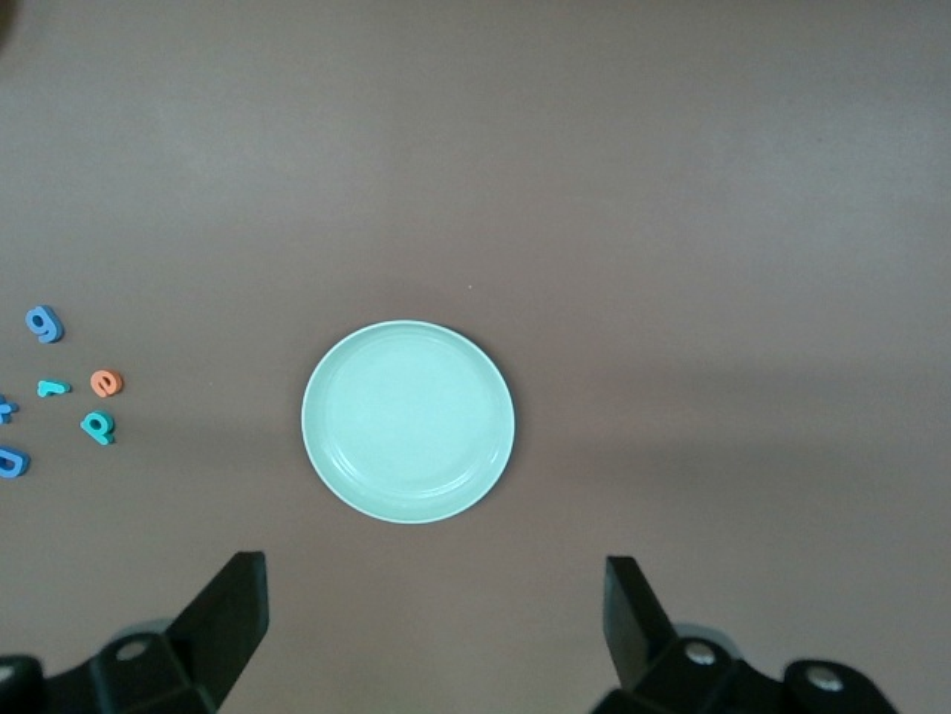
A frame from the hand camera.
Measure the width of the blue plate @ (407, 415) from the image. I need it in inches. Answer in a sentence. For the blue plate @ (407, 415), the width is 7.9 in.
